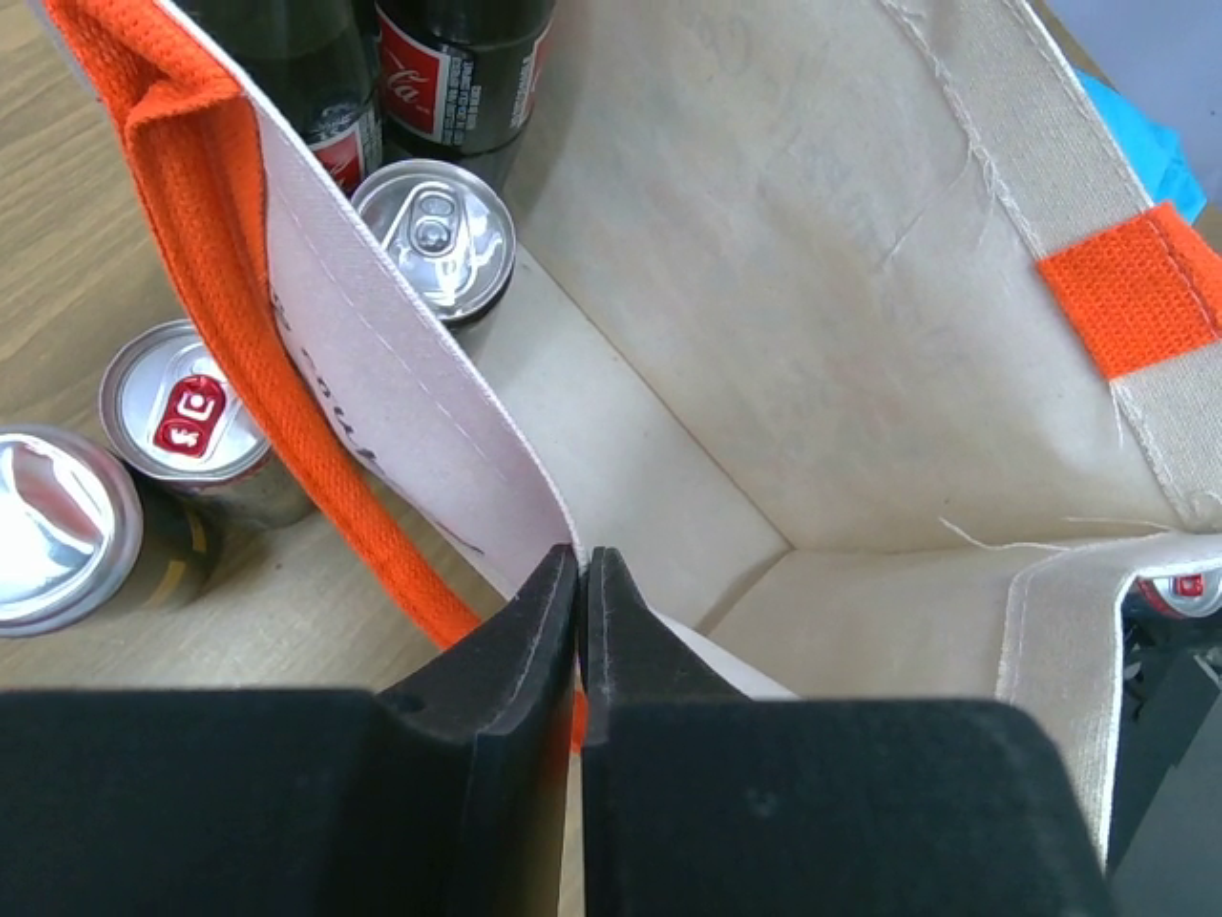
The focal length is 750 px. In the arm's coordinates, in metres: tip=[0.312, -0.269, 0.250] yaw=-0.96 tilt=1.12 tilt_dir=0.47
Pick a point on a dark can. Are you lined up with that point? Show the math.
Dark can: pixel (96, 539)
Where the gripper would land if it went straight down: (472, 607)
Error right in the picture ~ -0.115 m
Error up in the picture ~ 0.011 m
Picture right, in the arm's axes = (cos(yaw), sin(yaw)) = (cos(-0.96), sin(-0.96)) = (0.574, -0.819)
Picture up, in the arm's axes = (-sin(yaw), cos(yaw)) = (0.819, 0.574)
Move = error right * picture right + error up * picture up = -0.115 * (0.574, -0.819) + 0.011 * (0.819, 0.574) = (-0.057, 0.100) m
New position = tip + move = (0.312, -0.269) + (-0.057, 0.100) = (0.255, -0.169) m
Distance to move = sqrt((-0.057)**2 + 0.100**2) = 0.115 m
Lined up (within 0.02 m)? 0.115 >= 0.02, so no
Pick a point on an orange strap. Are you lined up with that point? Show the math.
Orange strap: pixel (1138, 287)
Where the gripper would land if it went straight down: (472, 607)
Error right in the picture ~ 0.146 m
Error up in the picture ~ 0.074 m
Picture right, in the arm's axes = (cos(yaw), sin(yaw)) = (cos(-0.96), sin(-0.96)) = (0.574, -0.819)
Picture up, in the arm's axes = (-sin(yaw), cos(yaw)) = (0.819, 0.574)
Move = error right * picture right + error up * picture up = 0.146 * (0.574, -0.819) + 0.074 * (0.819, 0.574) = (0.144, -0.077) m
New position = tip + move = (0.312, -0.269) + (0.144, -0.077) = (0.456, -0.346) m
Distance to move = sqrt(0.144**2 + (-0.077)**2) = 0.163 m
Lined up (within 0.02 m)? 0.163 >= 0.02, so no
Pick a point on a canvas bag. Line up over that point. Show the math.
Canvas bag: pixel (787, 358)
Where the gripper would land if it went straight down: (472, 607)
Error right in the picture ~ 0.117 m
Error up in the picture ~ 0.101 m
Picture right, in the arm's axes = (cos(yaw), sin(yaw)) = (cos(-0.96), sin(-0.96)) = (0.574, -0.819)
Picture up, in the arm's axes = (-sin(yaw), cos(yaw)) = (0.819, 0.574)
Move = error right * picture right + error up * picture up = 0.117 * (0.574, -0.819) + 0.101 * (0.819, 0.574) = (0.150, -0.038) m
New position = tip + move = (0.312, -0.269) + (0.150, -0.038) = (0.462, -0.307) m
Distance to move = sqrt(0.150**2 + (-0.038)**2) = 0.155 m
Lined up to begin with (within 0.02 m)? 0.155 >= 0.02, so no
